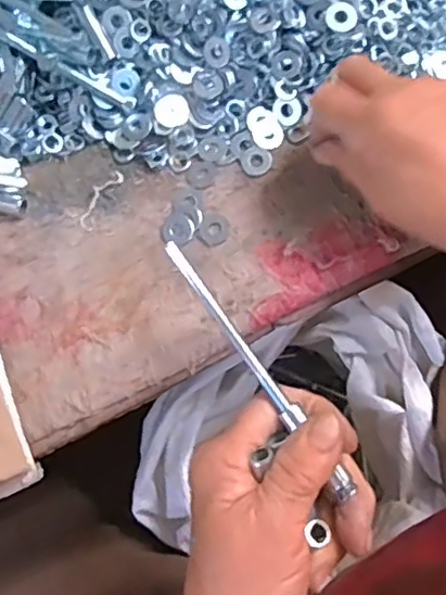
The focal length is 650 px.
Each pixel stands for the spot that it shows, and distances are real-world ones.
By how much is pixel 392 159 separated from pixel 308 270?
0.261ft

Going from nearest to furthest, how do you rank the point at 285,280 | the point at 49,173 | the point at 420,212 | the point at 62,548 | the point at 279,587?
1. the point at 279,587
2. the point at 420,212
3. the point at 285,280
4. the point at 49,173
5. the point at 62,548

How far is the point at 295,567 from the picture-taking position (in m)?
0.278

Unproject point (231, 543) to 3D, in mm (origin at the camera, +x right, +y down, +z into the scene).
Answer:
(4, 100, 274)

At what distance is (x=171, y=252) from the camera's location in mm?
320

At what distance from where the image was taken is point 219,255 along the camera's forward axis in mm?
370

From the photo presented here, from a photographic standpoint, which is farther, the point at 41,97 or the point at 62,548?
the point at 62,548

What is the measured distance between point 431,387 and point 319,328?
0.110 meters

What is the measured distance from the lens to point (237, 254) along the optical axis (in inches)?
14.51

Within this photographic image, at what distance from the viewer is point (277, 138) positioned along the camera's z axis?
0.390m

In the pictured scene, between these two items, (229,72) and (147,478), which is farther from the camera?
(147,478)

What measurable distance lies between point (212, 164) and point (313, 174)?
0.202 ft

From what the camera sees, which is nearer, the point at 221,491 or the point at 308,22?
the point at 221,491

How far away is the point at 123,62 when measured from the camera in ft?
1.309

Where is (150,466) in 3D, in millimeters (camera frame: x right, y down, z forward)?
(-51, 118, 469)

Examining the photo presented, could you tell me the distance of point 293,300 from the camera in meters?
0.355

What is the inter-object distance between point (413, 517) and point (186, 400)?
0.198 meters

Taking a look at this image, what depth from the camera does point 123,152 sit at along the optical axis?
1.302 feet

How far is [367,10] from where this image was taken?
374 mm

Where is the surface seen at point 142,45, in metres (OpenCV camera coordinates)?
(-0.051, -0.161, 0.399)

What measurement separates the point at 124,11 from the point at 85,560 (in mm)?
368

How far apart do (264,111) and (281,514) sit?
0.236 m

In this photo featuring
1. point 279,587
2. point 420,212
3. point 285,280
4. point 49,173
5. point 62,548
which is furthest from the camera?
point 62,548
